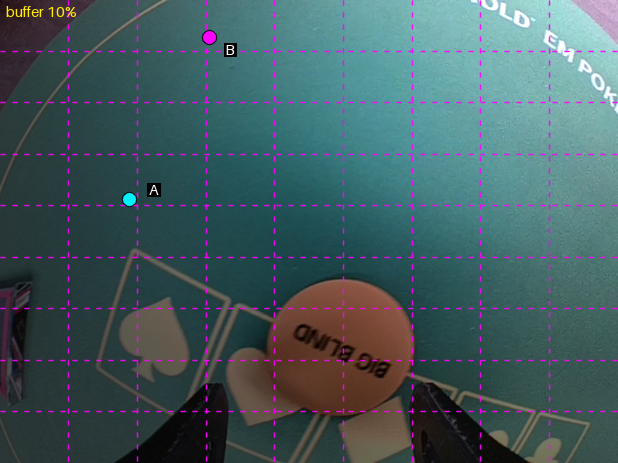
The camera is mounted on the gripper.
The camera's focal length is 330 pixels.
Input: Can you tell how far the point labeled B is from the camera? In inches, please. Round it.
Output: ~5 inches
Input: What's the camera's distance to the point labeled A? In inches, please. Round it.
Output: ~4 inches
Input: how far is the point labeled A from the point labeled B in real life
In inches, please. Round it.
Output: ~3 inches
